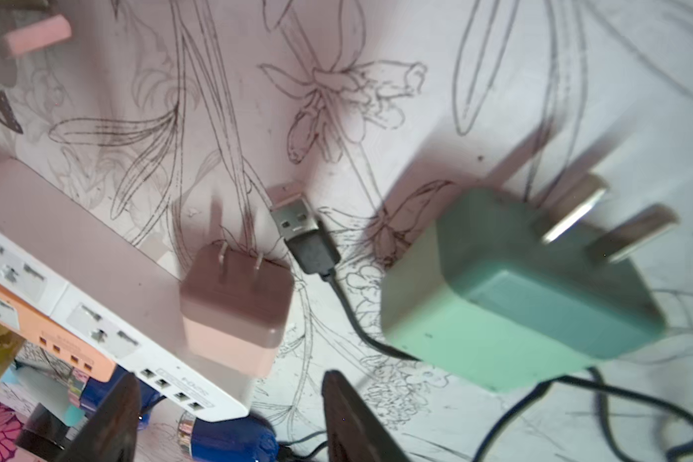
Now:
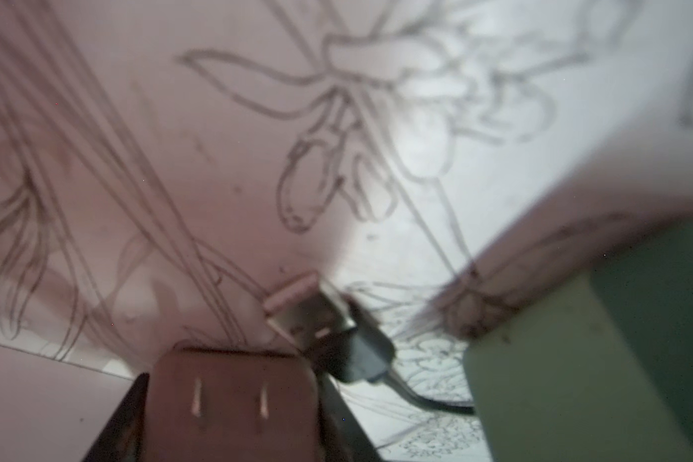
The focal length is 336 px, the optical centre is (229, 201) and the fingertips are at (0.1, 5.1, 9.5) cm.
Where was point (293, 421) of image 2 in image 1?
[273, 292]
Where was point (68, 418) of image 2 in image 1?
[133, 280]
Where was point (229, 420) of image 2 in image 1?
[237, 281]
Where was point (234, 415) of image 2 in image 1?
[241, 280]
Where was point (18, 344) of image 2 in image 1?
[114, 225]
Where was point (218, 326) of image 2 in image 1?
[242, 231]
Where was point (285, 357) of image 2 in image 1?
[280, 266]
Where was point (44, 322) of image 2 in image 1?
[139, 207]
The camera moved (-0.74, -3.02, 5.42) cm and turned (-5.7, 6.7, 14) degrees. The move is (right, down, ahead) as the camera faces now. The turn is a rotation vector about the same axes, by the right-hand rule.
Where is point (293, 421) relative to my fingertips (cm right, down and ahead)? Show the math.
Same point in image 1: (273, 292)
Lens distortion: small
Without the rotation = (273, 292) rotated by (5.7, -6.7, -14) degrees = (249, 248)
Disparity in y = 248 - 421 = -173 px
Pixels from centre = 248 - 201 = 47 px
Depth = (focal length * move down - pixels from centre * move ahead) / disparity = (336 * (-3.02) - 47 * 5.42) / (-173) = (-1014.72 - 254.74) / (-173) = -1269.46 / (-173) = 7.3 cm
Right of the camera ~ 1.4 cm
Down from the camera ~ 4.5 cm
From the fingertips = (right, down, depth) - fingertips = (1.4, 4.5, 7.3) - (0.1, 5.1, 9.5) = (1.3, -0.6, -2.2) cm
Would closing now pinch that exact spot? maybe
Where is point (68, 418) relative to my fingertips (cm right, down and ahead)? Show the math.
Same point in image 1: (133, 280)
Lens distortion: small
Without the rotation = (133, 280) rotated by (5.7, -6.7, -14) degrees = (111, 274)
Disparity in y = 274 - 418 = -144 px
Pixels from centre = 274 - 201 = 73 px
Depth = (focal length * move down - pixels from centre * move ahead) / disparity = (336 * (-3.02) - 73 * 5.42) / (-144) = (-1014.72 - 395.66) / (-144) = -1410.38 / (-144) = 9.8 cm
Right of the camera ~ -4.7 cm
Down from the camera ~ 5.9 cm
From the fingertips = (right, down, depth) - fingertips = (-4.7, 5.9, 9.8) - (0.1, 5.1, 9.5) = (-4.8, 0.8, 0.3) cm
Would closing now pinch that exact spot? maybe
